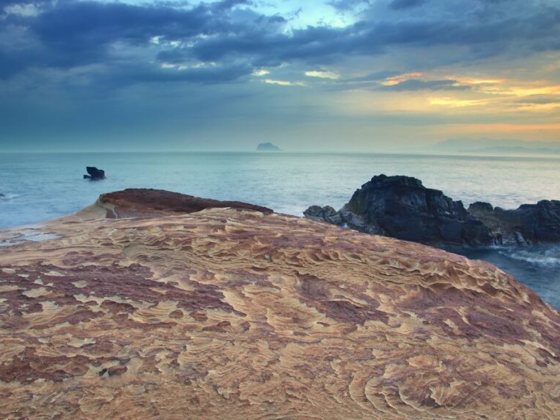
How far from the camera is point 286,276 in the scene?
7217mm

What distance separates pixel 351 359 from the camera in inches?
195

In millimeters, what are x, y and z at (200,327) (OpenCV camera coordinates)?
(-1070, 1596, 5376)

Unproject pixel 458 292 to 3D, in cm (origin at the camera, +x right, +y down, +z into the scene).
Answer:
(333, 153, 713)

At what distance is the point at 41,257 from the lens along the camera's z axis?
7.58 metres

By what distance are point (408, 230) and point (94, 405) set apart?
2467 centimetres

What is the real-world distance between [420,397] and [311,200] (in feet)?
144

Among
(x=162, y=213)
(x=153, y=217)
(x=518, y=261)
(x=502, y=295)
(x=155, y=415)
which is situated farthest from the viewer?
(x=518, y=261)

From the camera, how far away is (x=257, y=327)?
5.51m

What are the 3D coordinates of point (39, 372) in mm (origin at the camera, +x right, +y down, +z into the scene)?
(-2501, 1696, 4203)

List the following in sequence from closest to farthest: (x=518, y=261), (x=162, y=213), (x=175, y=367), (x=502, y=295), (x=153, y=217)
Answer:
(x=175, y=367) → (x=502, y=295) → (x=153, y=217) → (x=162, y=213) → (x=518, y=261)

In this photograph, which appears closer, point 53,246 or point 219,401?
point 219,401

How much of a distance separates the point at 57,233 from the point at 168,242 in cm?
338

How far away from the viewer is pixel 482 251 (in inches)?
1003

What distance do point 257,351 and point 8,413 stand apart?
8.27ft

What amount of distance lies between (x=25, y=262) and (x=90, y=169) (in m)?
74.8

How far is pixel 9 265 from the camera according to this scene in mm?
7047

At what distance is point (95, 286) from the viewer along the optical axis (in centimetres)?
635

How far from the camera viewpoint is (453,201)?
27.7 metres

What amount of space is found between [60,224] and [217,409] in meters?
9.06

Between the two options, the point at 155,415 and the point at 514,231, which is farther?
the point at 514,231

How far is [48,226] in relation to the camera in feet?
36.2

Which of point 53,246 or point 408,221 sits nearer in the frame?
point 53,246
